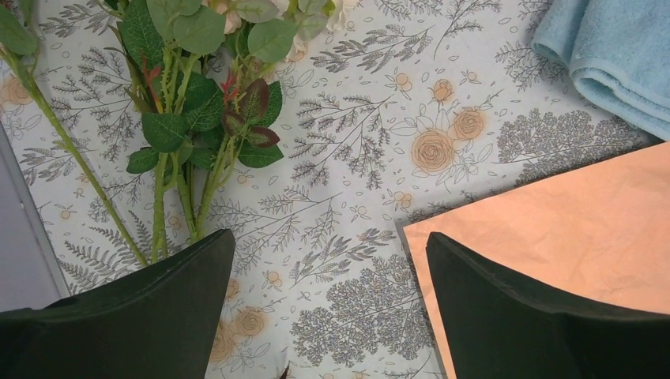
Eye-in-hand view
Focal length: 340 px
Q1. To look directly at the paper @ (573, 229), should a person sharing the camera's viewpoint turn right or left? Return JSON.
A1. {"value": "right"}

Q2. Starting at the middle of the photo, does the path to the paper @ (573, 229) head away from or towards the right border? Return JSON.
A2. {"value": "towards"}

